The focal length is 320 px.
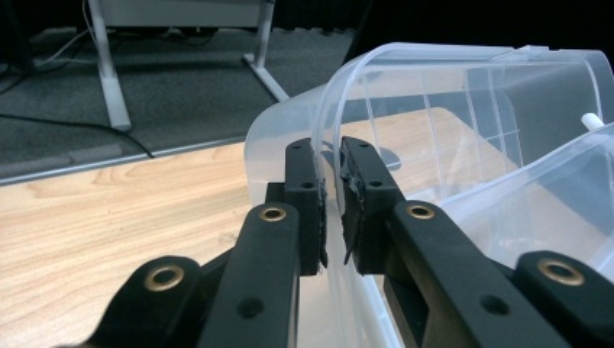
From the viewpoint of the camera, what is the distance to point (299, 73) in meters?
1.96

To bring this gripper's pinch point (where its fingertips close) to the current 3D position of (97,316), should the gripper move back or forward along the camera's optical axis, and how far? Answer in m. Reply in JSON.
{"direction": "forward", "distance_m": 0.122}

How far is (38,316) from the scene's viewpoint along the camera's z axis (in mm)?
221

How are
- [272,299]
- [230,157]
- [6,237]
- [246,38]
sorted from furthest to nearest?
[246,38]
[230,157]
[6,237]
[272,299]

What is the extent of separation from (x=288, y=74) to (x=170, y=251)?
1773 mm

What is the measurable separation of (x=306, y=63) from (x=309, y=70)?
0.294 ft

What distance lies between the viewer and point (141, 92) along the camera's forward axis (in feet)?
4.76

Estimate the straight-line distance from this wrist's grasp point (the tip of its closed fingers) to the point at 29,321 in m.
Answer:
0.25

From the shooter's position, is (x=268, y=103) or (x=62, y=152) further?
(x=268, y=103)

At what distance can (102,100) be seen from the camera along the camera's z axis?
4.440 feet

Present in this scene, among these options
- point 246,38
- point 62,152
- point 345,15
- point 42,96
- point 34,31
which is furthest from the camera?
point 345,15

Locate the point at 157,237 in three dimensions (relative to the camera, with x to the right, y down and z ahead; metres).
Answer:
(-0.136, 0.057, 0.284)

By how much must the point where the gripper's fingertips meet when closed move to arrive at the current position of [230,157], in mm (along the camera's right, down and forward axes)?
(-96, -16, 271)

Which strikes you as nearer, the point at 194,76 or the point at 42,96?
the point at 42,96

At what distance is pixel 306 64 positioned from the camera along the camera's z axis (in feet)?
6.79

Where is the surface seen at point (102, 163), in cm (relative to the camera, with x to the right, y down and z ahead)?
(-74.3, -4.1, 113.1)

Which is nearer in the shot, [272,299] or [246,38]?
[272,299]

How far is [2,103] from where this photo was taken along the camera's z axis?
120.2 centimetres

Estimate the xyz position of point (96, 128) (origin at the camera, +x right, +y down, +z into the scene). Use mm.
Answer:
(-837, -182, 1239)

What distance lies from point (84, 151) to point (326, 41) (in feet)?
6.08

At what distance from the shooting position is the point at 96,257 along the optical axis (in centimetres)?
25.8

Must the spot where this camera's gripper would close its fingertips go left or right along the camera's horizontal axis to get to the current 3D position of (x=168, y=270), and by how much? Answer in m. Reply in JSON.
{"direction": "left", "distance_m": 0.032}

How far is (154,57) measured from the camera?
1.66 meters

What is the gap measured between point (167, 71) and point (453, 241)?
179.6cm

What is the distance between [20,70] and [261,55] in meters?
1.08

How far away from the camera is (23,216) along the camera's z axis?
26.7 centimetres

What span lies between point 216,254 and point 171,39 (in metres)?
1.88
